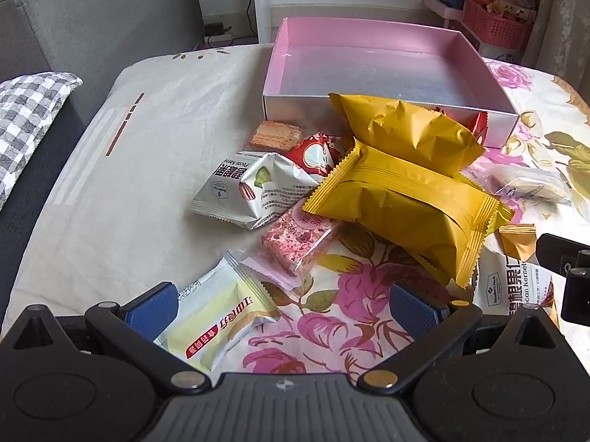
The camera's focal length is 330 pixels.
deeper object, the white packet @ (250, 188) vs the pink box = The pink box
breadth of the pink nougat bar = 1.5 inches
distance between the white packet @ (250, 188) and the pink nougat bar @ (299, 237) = 1.8 inches
